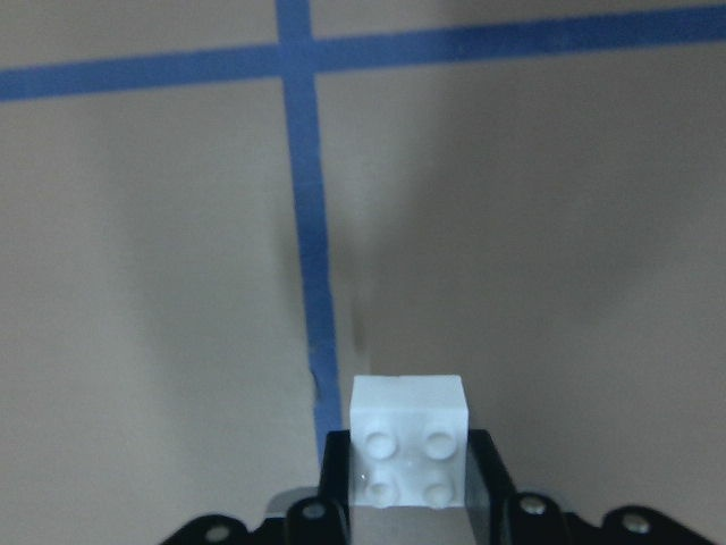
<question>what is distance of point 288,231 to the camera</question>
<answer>173 mm.</answer>
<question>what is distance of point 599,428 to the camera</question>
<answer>185 mm.</answer>
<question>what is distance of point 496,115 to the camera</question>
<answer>159 mm.</answer>
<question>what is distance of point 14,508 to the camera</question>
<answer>217 mm.</answer>
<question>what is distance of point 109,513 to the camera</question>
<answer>212 mm.</answer>
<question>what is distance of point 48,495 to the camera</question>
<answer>213 mm.</answer>
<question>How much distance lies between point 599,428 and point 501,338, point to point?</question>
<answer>49 mm.</answer>
